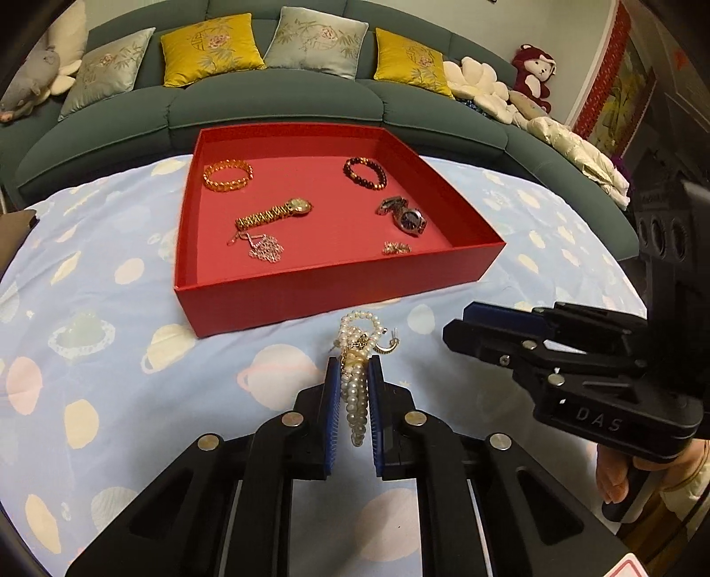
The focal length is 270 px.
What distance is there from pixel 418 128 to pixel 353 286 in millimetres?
936

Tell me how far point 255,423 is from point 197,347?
0.059 m

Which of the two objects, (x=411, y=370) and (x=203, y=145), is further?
(x=203, y=145)

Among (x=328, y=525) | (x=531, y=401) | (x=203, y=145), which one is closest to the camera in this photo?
(x=328, y=525)

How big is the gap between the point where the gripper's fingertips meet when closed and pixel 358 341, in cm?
1.8

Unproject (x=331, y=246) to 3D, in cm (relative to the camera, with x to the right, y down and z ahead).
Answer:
(-2.1, -4.3, 22.4)

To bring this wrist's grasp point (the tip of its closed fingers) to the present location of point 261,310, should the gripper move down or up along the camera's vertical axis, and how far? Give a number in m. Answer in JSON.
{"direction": "up", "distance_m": 0.028}

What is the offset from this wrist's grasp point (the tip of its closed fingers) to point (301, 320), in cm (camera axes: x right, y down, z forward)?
(-3.5, -2.0, 4.5)

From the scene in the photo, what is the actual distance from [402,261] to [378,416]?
103 mm

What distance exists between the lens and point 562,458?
0.144 meters

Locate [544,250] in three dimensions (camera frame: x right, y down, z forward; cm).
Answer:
(27.3, -7.0, 32.7)

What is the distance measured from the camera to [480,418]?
15.8cm

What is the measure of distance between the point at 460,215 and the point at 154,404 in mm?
287

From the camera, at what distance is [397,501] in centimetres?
11.8

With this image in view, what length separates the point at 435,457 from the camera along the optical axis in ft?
0.201

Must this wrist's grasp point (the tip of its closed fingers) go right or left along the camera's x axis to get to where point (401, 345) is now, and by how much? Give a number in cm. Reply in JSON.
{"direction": "right", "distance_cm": 3.0}

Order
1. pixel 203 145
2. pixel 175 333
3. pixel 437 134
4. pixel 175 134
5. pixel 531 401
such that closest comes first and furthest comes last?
pixel 175 333 → pixel 531 401 → pixel 203 145 → pixel 175 134 → pixel 437 134

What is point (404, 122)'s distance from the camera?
2.686 ft

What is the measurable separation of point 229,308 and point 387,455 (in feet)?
0.366

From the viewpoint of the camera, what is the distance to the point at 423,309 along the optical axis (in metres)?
0.204

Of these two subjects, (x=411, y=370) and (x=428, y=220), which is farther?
(x=428, y=220)

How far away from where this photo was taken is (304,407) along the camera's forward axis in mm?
87

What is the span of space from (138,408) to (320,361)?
11.8cm

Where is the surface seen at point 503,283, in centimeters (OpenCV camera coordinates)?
(14.8, -1.5, 25.0)

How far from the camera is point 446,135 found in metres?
0.896

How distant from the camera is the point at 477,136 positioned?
94.6 cm
